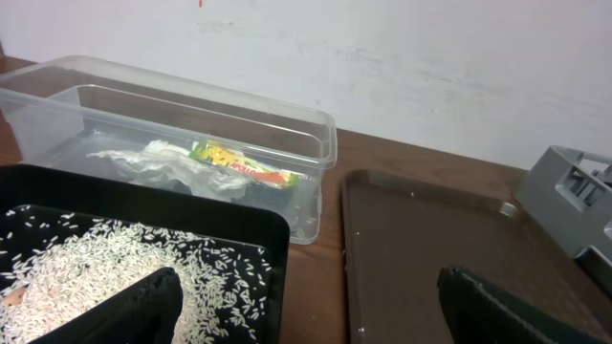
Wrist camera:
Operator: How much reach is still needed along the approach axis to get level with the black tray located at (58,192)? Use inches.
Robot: 7.2 in or so.
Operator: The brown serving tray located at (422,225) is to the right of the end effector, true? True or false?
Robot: true
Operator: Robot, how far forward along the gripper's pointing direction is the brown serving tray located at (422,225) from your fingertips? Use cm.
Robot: Around 26.5 cm to go.
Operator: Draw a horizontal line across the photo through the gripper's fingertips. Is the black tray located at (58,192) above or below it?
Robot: The black tray located at (58,192) appears above the gripper's fingertips in the photo.
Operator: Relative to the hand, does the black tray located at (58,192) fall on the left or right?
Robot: Left, no doubt.
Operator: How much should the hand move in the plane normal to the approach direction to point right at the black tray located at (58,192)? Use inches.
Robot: You'd move 9.3 in left and 2.9 in down.
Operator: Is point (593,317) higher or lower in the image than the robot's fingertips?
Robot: Point (593,317) is lower in the image.
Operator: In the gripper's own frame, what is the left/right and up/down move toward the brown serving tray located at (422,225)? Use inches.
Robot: You'd move 5.9 in right and 6.7 in down.
